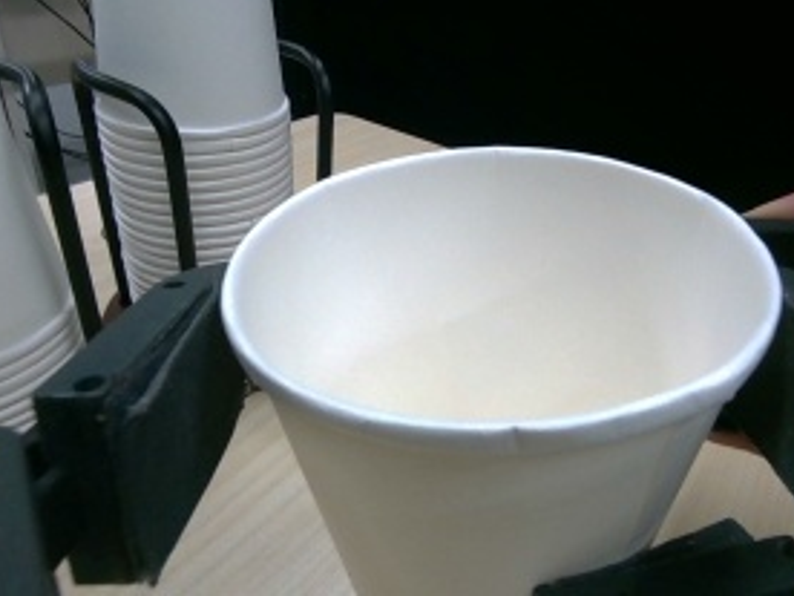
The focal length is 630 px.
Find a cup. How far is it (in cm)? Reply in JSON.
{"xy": [504, 303], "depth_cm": 11.8}
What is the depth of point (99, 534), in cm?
6.5
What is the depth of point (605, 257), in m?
0.103
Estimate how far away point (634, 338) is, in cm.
10.0
